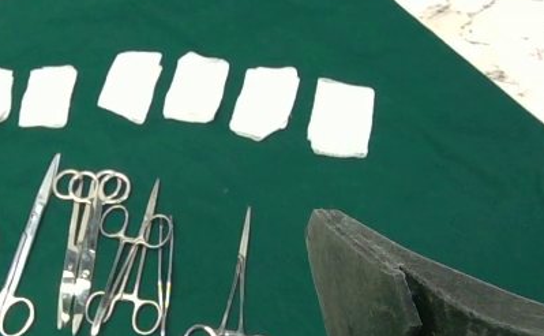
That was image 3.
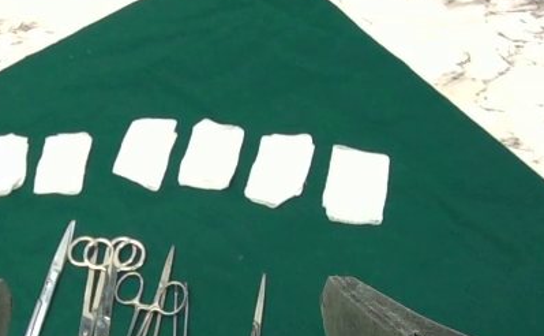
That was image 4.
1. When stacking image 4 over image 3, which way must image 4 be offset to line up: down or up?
up
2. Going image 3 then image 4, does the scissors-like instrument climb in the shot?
no
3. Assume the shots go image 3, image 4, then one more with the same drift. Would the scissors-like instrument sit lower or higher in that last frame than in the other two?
lower
